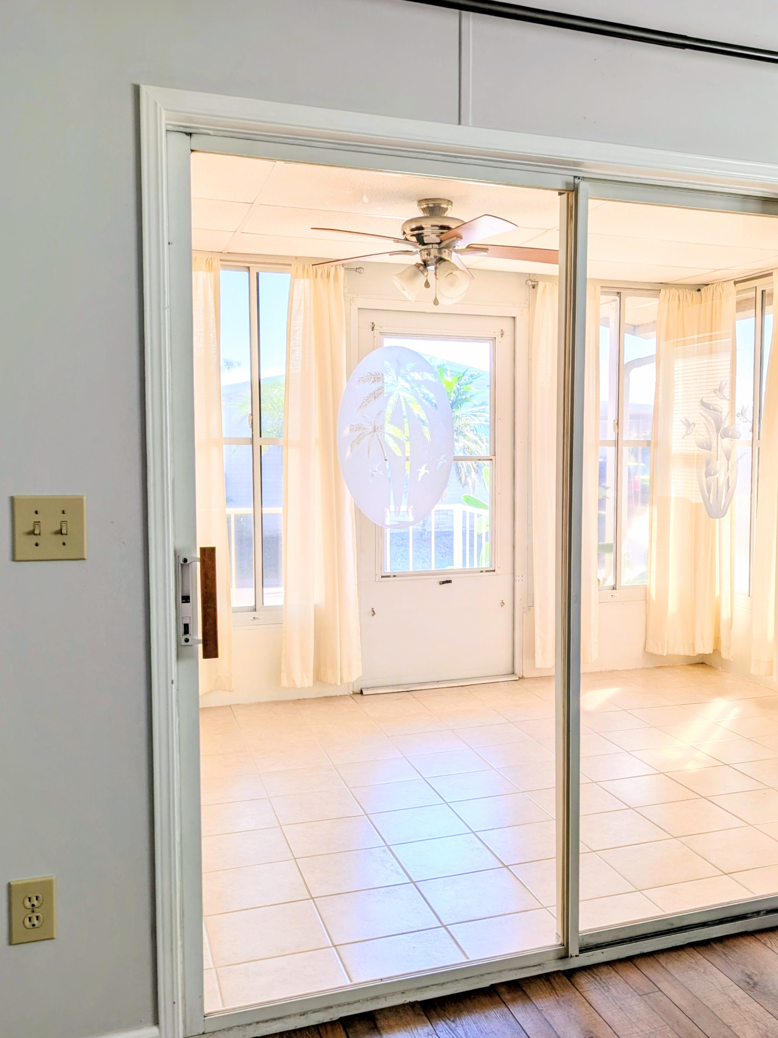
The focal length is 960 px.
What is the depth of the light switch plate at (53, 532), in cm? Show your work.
Opposite edges: (13, 528), (85, 528)
Physical span ≈ 13.6 cm
Apparent span = 85 - 13 = 72 px
Depth = focal length × physical span / apparent span = 960 × 13.6 / 72 = 181.3 cm
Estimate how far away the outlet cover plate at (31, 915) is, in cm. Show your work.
Opposite edges: (31, 878), (31, 941)
Physical span ≈ 12.2 cm
Apparent span = 941 - 878 = 63 px
Depth = focal length × physical span / apparent span = 960 × 12.2 / 63 = 185.9 cm
